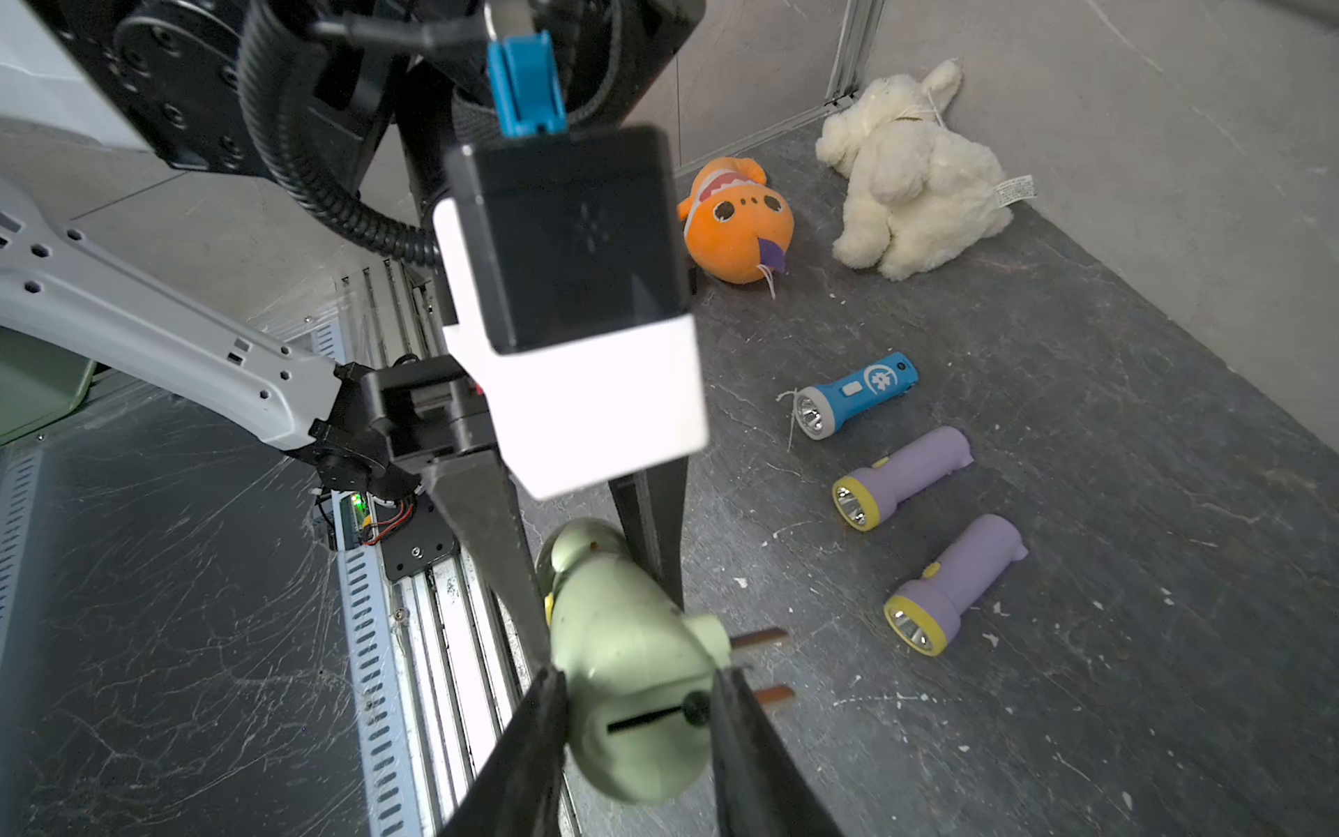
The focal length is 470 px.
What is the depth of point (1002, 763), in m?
0.34
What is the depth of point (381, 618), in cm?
43.6
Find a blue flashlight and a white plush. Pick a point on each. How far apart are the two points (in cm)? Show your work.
Blue flashlight: pixel (830, 402), depth ~ 43.2 cm
White plush: pixel (918, 210), depth ~ 48.8 cm
Difference across the image ~ 22.0 cm
Depth difference = 48.8 - 43.2 = 5.6 cm
Distance = sqrt(difference across the image**2 + depth difference**2) = sqrt(22.0**2 + 5.6**2) = 22.7 cm
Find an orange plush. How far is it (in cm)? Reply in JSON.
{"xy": [741, 222], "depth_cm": 48.3}
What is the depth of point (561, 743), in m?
0.09
